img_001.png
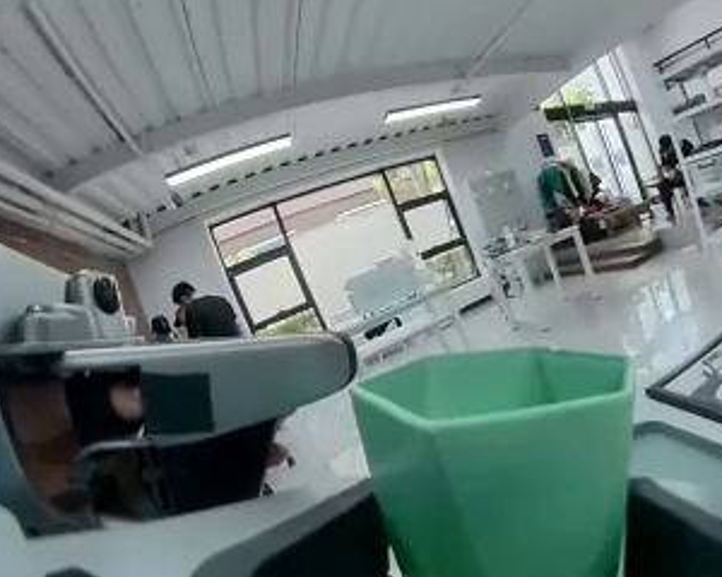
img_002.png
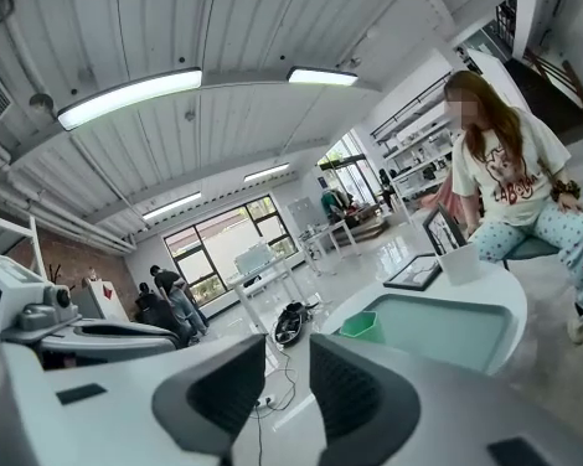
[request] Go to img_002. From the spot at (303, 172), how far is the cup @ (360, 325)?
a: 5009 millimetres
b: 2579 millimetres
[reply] a: 5009 millimetres
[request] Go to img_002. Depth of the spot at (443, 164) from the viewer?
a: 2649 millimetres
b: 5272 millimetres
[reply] a: 2649 millimetres
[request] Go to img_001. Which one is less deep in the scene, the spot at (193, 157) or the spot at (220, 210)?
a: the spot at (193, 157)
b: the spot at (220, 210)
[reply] a: the spot at (193, 157)
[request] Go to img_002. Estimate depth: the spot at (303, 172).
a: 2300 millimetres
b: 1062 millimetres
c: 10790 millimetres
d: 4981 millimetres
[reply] d: 4981 millimetres
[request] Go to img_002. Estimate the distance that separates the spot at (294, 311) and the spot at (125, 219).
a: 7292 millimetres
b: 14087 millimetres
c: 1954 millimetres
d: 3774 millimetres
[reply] d: 3774 millimetres
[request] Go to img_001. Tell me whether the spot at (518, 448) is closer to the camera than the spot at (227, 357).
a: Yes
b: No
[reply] a: Yes
